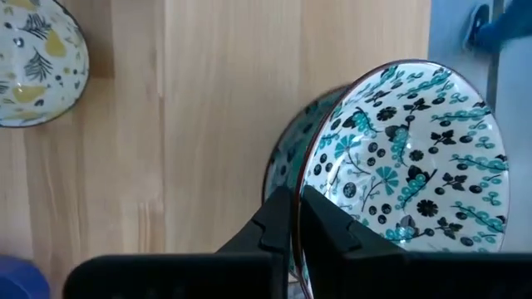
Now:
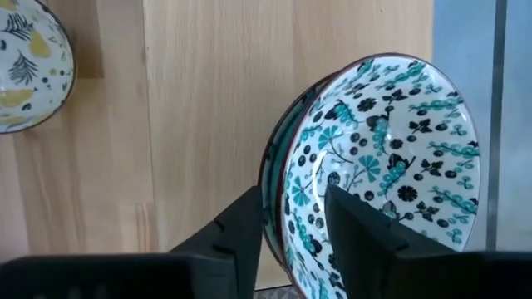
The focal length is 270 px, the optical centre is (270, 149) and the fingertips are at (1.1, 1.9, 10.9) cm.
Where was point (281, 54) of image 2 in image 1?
[287, 61]
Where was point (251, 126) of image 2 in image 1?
[256, 133]
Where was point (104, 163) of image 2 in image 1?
[110, 160]
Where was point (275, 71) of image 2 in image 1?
[281, 78]
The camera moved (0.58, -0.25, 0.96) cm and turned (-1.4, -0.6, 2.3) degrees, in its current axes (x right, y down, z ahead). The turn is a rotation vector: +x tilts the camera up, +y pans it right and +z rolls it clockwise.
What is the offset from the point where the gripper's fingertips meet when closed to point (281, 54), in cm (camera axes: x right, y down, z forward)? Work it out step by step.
In image 1: (287, 61)
Lens distortion: small
Without the rotation = (287, 61) rotated by (1.4, 0.6, -2.3) degrees = (286, 53)
Shift in x = 286 − 281 = 5 px, too small to triangulate
Estimated depth ≈ 17.9 cm
Right of the camera = (x − centre x) × depth ÷ focal length = (281 − 270) × 17.9 ÷ 270 = 0.7 cm
Down from the camera = (y − centre y) × depth ÷ focal length = (54 − 149) × 17.9 ÷ 270 = -6.3 cm
Offset = (right, down, depth) − fingertips = (0.7, -6.3, 17.9) − (1.1, 1.9, 10.9) = (-0.4, -8.2, 7.0) cm
Would the fingertips close on that exact spot? no
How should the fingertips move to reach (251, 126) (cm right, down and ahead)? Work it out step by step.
In image 1: (256, 133)
Lens distortion: small
Without the rotation = (256, 133) rotated by (1.4, 0.6, -2.3) degrees = (258, 127)
Shift in x = 258 − 251 = 7 px, too small to triangulate
Estimated depth ≈ 17.8 cm
Right of the camera = (x − centre x) × depth ÷ focal length = (251 − 270) × 17.8 ÷ 270 = -1.3 cm
Down from the camera = (y − centre y) × depth ÷ focal length = (126 − 149) × 17.8 ÷ 270 = -1.5 cm
Offset = (right, down, depth) − fingertips = (-1.3, -1.5, 17.8) − (1.1, 1.9, 10.9) = (-2.4, -3.4, 6.9) cm
Would the fingertips close on that exact spot? no
